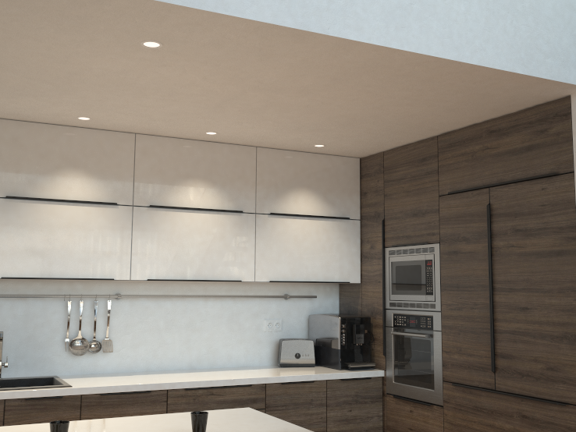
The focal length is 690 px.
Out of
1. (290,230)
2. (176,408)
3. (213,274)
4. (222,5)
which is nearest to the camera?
(222,5)

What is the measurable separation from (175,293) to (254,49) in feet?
7.80

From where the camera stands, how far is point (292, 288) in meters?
5.24

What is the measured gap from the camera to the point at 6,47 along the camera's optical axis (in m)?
2.88

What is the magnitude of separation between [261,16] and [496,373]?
2433mm

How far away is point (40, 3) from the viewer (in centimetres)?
243

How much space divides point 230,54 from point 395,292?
10.6ft

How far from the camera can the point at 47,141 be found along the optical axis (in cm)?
421

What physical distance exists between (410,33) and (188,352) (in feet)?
9.31

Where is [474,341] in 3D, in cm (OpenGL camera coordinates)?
(109, -73, -405)

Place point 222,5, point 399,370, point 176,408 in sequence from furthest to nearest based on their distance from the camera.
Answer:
1. point 399,370
2. point 176,408
3. point 222,5

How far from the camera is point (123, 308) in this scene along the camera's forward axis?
4644 millimetres

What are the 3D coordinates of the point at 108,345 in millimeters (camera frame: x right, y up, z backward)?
(-1184, -850, -4574)

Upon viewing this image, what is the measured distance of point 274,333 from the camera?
513cm

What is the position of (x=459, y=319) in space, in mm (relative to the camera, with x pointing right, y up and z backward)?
(1031, -622, -4178)

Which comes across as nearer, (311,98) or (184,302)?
(311,98)

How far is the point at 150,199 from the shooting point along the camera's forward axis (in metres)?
4.47

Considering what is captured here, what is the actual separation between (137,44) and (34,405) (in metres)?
2.12

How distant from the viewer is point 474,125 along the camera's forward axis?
163 inches

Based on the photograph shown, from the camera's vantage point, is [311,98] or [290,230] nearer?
[311,98]

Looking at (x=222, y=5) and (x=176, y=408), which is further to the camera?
(x=176, y=408)

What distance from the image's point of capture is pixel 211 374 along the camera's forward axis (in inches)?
178

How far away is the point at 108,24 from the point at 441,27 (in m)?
1.40
